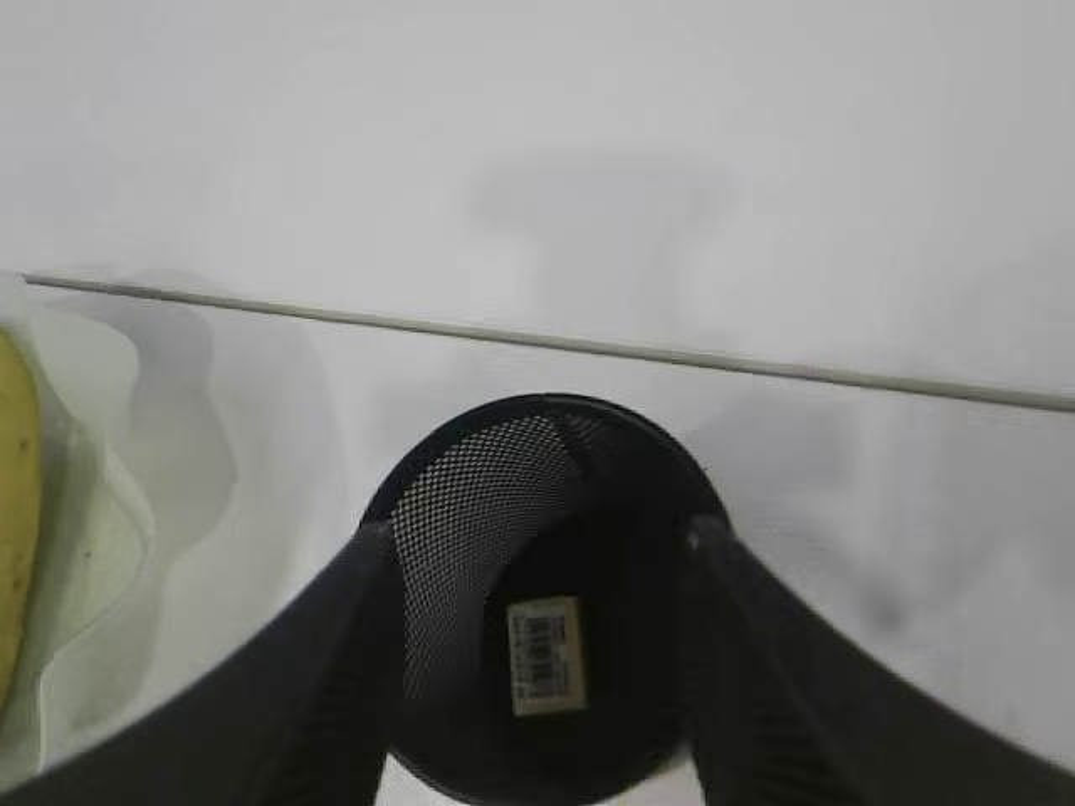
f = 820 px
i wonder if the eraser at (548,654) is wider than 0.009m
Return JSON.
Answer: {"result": true}
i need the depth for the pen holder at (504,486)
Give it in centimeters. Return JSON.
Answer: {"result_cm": 22.1}
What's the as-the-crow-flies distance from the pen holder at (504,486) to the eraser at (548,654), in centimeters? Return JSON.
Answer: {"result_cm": 6.3}
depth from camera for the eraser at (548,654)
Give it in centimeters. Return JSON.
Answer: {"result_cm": 24.9}
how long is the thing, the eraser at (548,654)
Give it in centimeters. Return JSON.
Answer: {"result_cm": 3.2}
